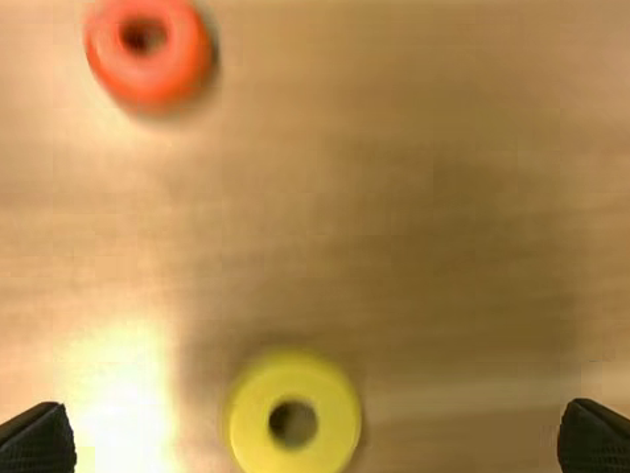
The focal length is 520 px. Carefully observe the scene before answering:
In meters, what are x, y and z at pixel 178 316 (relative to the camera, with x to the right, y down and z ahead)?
(-0.050, 0.029, 0.188)

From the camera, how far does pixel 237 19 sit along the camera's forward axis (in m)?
0.203

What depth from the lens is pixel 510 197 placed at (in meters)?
0.207

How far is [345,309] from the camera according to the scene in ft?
0.639

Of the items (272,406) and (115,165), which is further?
(115,165)

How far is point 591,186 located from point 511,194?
0.034 meters

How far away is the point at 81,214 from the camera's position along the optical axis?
0.618 ft

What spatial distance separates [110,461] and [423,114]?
0.175 m

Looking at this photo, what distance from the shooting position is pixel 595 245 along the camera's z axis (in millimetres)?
208

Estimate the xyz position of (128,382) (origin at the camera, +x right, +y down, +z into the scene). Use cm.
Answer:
(-6.7, 5.3, 18.4)

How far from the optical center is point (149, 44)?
0.189m

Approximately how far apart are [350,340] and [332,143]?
7.6 cm

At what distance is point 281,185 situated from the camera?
7.78 inches

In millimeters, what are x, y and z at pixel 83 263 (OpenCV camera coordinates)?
(-84, 10, 187)

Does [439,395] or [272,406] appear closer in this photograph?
[272,406]

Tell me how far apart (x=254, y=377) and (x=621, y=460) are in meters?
0.121

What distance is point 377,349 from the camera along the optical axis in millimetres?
194

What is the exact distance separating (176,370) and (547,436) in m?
0.144

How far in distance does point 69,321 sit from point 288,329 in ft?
0.260

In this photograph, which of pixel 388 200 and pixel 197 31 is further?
pixel 388 200

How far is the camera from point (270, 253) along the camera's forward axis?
194 millimetres
